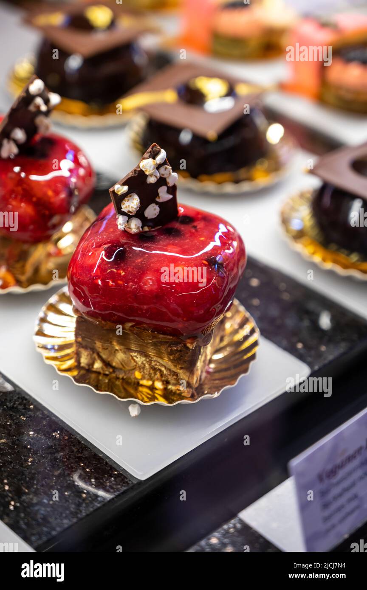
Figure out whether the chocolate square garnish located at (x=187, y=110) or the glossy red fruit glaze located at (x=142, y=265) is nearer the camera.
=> The glossy red fruit glaze is closest.
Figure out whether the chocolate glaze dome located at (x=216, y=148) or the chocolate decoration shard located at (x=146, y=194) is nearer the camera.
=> The chocolate decoration shard is closest.
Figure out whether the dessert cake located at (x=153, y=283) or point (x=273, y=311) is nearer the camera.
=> The dessert cake located at (x=153, y=283) is closest.
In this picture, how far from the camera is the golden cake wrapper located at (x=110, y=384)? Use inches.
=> About 17.8 in.
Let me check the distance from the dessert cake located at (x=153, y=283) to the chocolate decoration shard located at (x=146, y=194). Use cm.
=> About 3.5 cm apart.
